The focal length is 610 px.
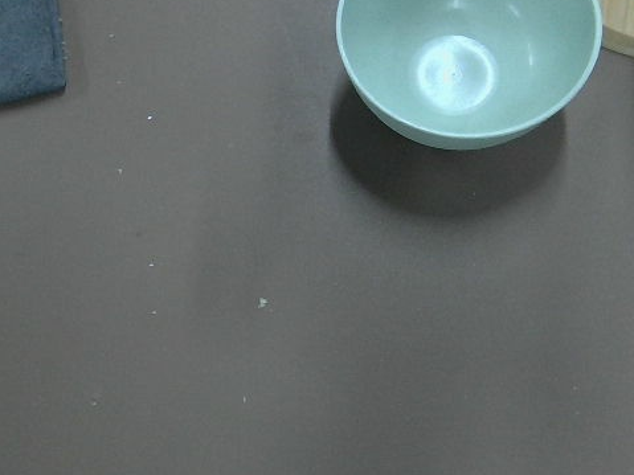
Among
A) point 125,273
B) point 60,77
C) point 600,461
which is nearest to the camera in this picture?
point 600,461

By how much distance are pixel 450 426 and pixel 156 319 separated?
170 millimetres

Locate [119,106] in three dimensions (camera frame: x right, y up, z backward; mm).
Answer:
(-124, 82, -384)

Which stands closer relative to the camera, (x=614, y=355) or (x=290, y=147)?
(x=614, y=355)

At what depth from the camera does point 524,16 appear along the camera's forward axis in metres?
0.348

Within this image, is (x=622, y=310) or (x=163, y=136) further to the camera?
(x=163, y=136)

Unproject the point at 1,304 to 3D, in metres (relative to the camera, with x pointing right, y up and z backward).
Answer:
(-0.183, -0.039, -0.357)

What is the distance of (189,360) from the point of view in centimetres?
33.8

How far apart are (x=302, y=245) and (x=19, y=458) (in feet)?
0.632

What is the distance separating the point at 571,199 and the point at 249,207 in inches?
7.16

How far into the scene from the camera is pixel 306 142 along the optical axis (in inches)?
14.38

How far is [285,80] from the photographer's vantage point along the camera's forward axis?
378 millimetres

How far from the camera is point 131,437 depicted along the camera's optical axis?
0.330 metres

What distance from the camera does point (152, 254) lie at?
0.356 m

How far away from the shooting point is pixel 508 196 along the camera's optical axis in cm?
34.4

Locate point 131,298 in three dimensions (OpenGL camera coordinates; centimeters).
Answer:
(-10.6, -3.5, -35.0)

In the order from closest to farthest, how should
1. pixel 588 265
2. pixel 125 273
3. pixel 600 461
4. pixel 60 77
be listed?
pixel 600 461, pixel 588 265, pixel 125 273, pixel 60 77

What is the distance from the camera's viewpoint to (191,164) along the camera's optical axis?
369mm

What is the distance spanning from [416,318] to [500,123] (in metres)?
0.116

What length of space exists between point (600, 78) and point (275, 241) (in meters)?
0.213

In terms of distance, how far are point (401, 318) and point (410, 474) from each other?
7.9 cm

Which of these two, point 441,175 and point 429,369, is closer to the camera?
point 429,369

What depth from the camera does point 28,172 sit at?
37.8cm
